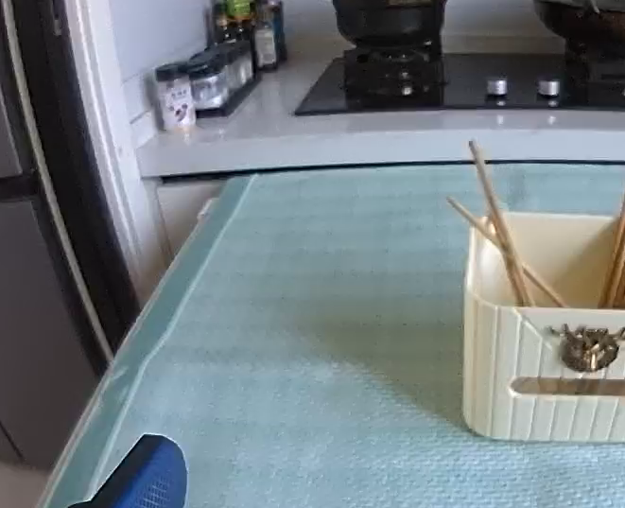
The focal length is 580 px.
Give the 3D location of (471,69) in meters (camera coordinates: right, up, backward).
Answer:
(0.308, 0.374, -1.102)

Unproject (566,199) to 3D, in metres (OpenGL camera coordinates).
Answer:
(0.328, 0.074, -0.707)

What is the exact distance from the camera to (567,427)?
377 mm

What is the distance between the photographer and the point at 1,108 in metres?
0.851

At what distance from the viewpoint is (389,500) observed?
14.76 inches

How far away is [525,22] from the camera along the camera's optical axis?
122.4 cm

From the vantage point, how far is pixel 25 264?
100.3 centimetres

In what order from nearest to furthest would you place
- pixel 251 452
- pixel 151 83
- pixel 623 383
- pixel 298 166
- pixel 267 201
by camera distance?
pixel 623 383, pixel 251 452, pixel 267 201, pixel 298 166, pixel 151 83

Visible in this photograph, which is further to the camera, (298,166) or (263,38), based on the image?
(263,38)

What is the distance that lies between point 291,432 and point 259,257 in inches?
10.94

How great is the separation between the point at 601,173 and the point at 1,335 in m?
1.179

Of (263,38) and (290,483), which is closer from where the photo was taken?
(290,483)

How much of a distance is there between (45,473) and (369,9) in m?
1.371

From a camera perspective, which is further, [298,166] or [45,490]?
[298,166]

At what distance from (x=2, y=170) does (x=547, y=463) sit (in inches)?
37.07

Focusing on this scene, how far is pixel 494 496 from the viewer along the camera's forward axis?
363 millimetres

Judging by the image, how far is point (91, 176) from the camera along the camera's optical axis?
0.877m

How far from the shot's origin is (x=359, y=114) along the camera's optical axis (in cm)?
91.3

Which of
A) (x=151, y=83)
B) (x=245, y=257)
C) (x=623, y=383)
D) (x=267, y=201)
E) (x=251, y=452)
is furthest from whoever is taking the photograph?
(x=151, y=83)

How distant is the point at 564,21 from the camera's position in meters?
0.912

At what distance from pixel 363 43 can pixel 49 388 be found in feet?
3.160

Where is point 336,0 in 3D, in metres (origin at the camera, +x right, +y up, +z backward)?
(0.029, 0.466, -1.008)

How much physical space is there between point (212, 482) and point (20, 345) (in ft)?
2.957
